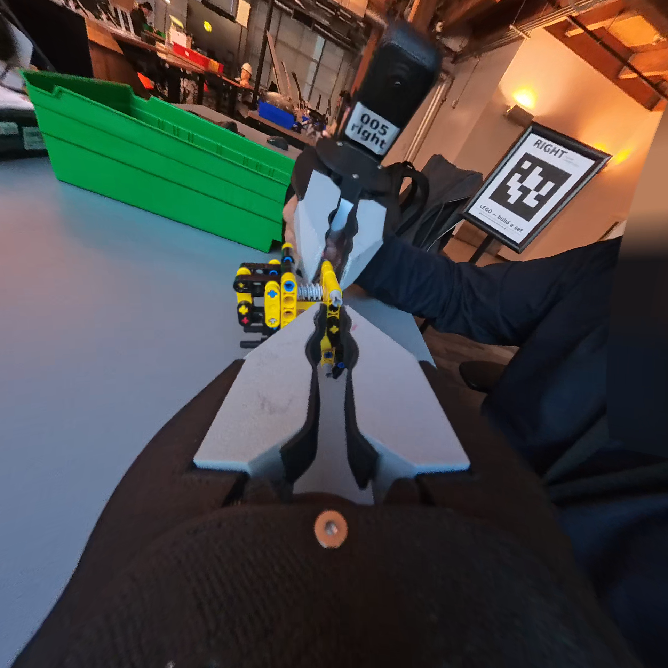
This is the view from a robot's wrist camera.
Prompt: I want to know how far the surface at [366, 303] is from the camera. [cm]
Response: 41.6 centimetres

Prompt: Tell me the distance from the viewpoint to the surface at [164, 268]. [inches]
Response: 11.6 inches

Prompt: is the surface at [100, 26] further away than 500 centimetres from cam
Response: no

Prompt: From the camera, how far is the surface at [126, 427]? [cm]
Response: 16.7 centimetres

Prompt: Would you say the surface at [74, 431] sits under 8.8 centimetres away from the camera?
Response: no

